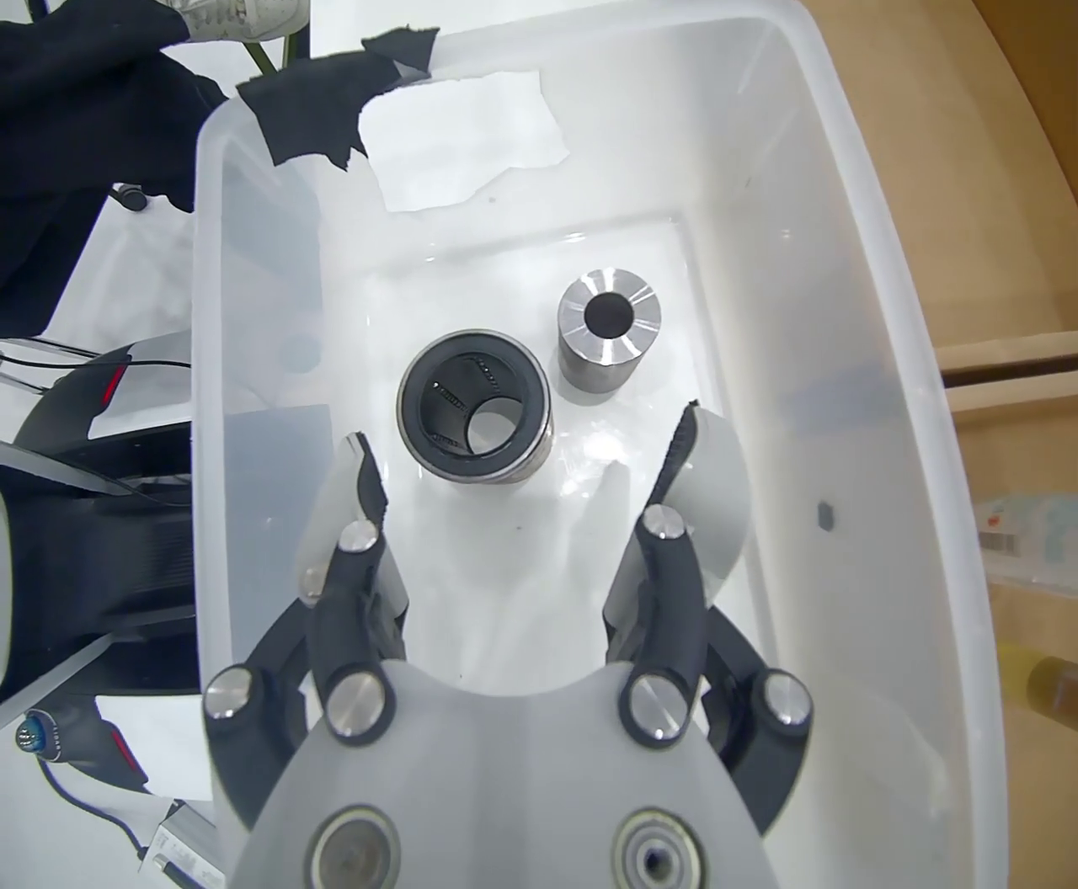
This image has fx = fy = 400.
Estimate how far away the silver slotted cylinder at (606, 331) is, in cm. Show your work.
True span ≈ 3.7 cm
Edges: (561, 300), (642, 356)
Apparent span = √((642 - 561)² + (356 - 300)²) = 98 px
Distance = focal length · true span / apparent span = 400 · 3.7 / 98 = 15.1 cm
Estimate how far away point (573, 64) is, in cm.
12.4
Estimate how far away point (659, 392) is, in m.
0.19
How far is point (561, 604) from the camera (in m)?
0.18
